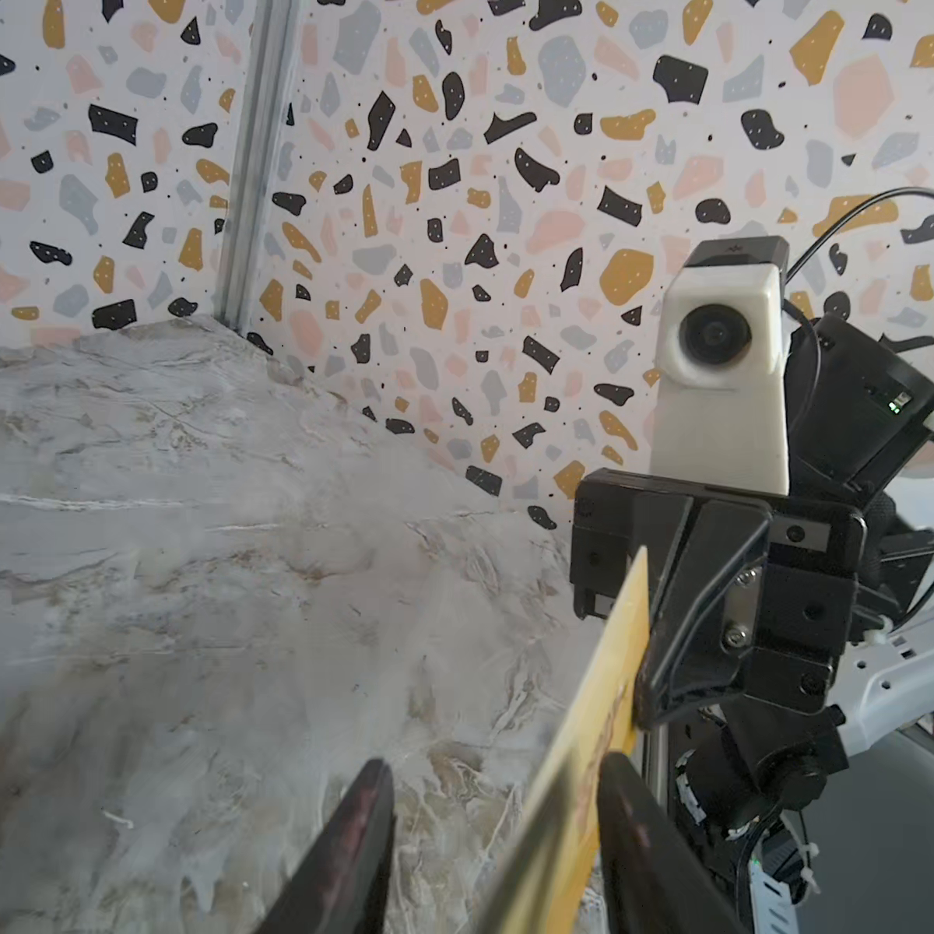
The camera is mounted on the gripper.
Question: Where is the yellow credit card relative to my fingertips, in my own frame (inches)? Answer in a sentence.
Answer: In the end effector's own frame, reaching the yellow credit card takes a move of 0.4 in right, 0.1 in down and 0.4 in back.

